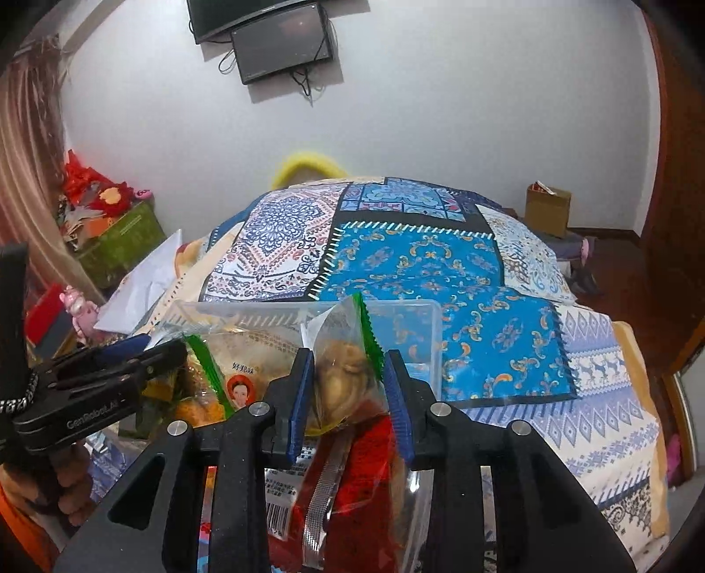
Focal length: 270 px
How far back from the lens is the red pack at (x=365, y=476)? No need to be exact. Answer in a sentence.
The red pack at (x=365, y=476) is at a depth of 10 cm.
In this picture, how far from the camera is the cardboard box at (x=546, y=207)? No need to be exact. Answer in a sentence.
Looking through the camera, the cardboard box at (x=546, y=207) is about 83 cm away.
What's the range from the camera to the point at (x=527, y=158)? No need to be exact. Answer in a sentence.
The point at (x=527, y=158) sits 97 cm from the camera.
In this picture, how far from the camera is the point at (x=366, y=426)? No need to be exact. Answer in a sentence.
In this image, the depth of the point at (x=366, y=426) is roughly 13 cm.
